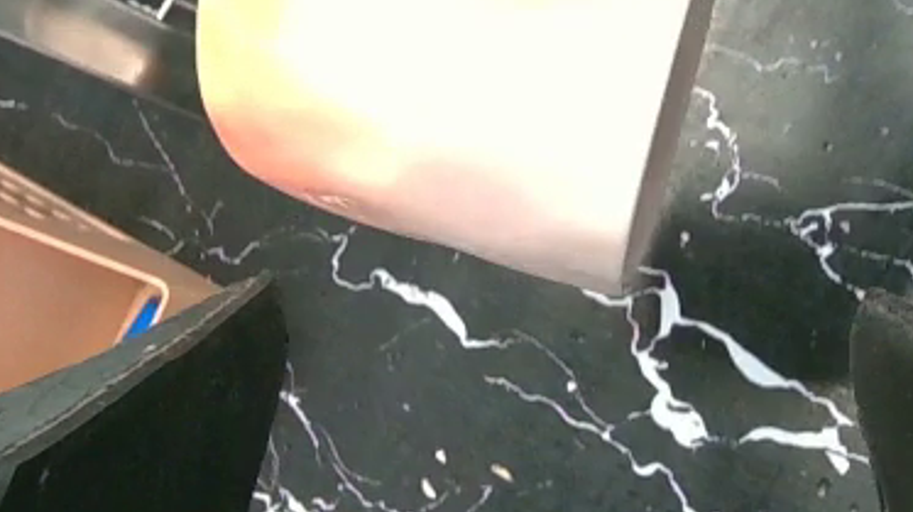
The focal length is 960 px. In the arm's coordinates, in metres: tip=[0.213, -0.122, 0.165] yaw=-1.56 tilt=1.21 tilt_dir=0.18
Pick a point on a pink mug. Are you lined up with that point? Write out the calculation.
Pink mug: at (454, 64)
Where the gripper would land if it went straight down: (773, 401)
Offset right in the picture ≈ -0.015 m
Offset up in the picture ≈ 0.040 m
Picture right, in the arm's axes = (cos(yaw), sin(yaw)) = (cos(-1.56), sin(-1.56)) = (0.011, -1.000)
Picture up, in the arm's axes = (-sin(yaw), cos(yaw)) = (1.000, 0.011)
Move = offset right * picture right + offset up * picture up = -0.015 * (0.011, -1.000) + 0.040 * (1.000, 0.011) = (0.040, 0.015) m
Goal = tip + move = (0.213, -0.122) + (0.040, 0.015) = (0.253, -0.107) m
Length of the move = sqrt(0.040^2 + 0.015^2) = 0.043 m
Lined up (within 0.02 m)? 0.043 >= 0.02, so no
